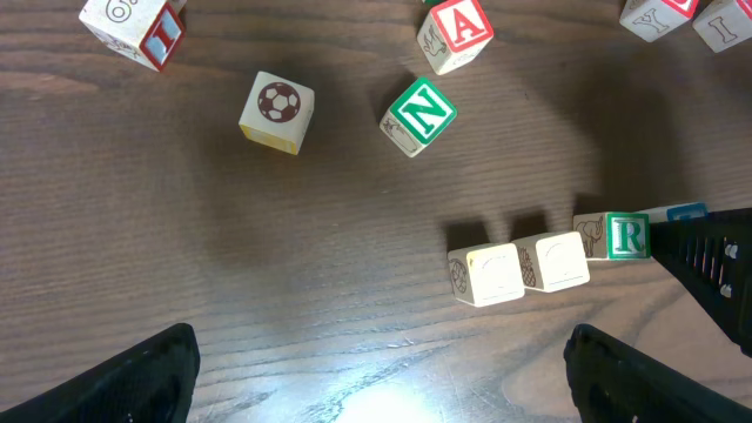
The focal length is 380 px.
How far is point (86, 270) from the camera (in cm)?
19.9
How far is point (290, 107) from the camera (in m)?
0.194
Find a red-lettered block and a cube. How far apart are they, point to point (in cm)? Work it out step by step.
Red-lettered block: pixel (136, 25), depth ≈ 18.5 cm
Cube: pixel (277, 112), depth ≈ 19.3 cm
Difference across the image ≈ 7.9 cm
Depth difference = 19.3 - 18.5 = 0.8 cm
Total distance = √(difference across the image² + depth difference²) = √(7.9² + 0.8²) = 7.9 cm
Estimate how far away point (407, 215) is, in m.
0.232
